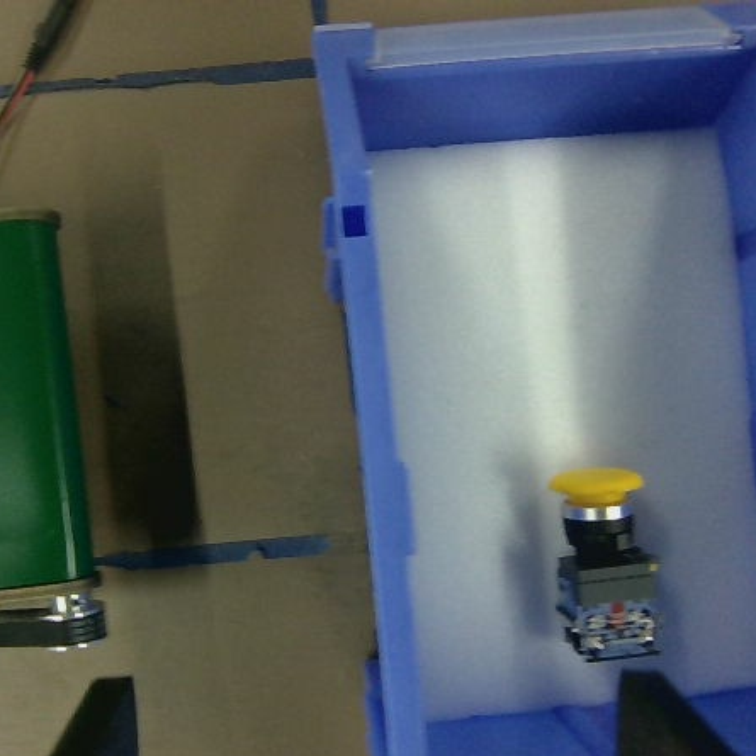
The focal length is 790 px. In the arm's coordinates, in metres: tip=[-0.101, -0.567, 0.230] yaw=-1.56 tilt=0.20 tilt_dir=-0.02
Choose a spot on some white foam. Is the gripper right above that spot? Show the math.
White foam: at (561, 310)
Going straight down, the gripper lands at: (338, 563)
Error right in the picture ≈ 0.104 m
Error up in the picture ≈ 0.118 m
Picture right, in the arm's axes = (cos(yaw), sin(yaw)) = (cos(-1.56), sin(-1.56)) = (0.011, -1.000)
Picture up, in the arm's axes = (-sin(yaw), cos(yaw)) = (1.000, 0.011)
Move = error right × picture right + error up × picture up = 0.104 × (0.011, -1.000) + 0.118 × (1.000, 0.011) = (0.119, -0.103) m
Goal = tip + move = (-0.101, -0.567) + (0.119, -0.103) = (0.018, -0.670) m
Distance to move = √(0.119² + (-0.103)²) = 0.157 m
Lined up (within 0.02 m)? 0.157 ≥ 0.02, so no
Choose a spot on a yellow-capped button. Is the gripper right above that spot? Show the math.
Yellow-capped button: at (595, 485)
Going straight down, the gripper lands at: (338, 563)
Error right in the picture ≈ 0.107 m
Error up in the picture ≈ 0.038 m
Picture right, in the arm's axes = (cos(yaw), sin(yaw)) = (cos(-1.56), sin(-1.56)) = (0.011, -1.000)
Picture up, in the arm's axes = (-sin(yaw), cos(yaw)) = (1.000, 0.011)
Move = error right × picture right + error up × picture up = 0.107 × (0.011, -1.000) + 0.038 × (1.000, 0.011) = (0.039, -0.107) m
Goal = tip + move = (-0.101, -0.567) + (0.039, -0.107) = (-0.062, -0.674) m
Distance to move = √(0.039² + (-0.107)²) = 0.114 m
Lined up (within 0.02 m)? 0.114 ≥ 0.02, so no
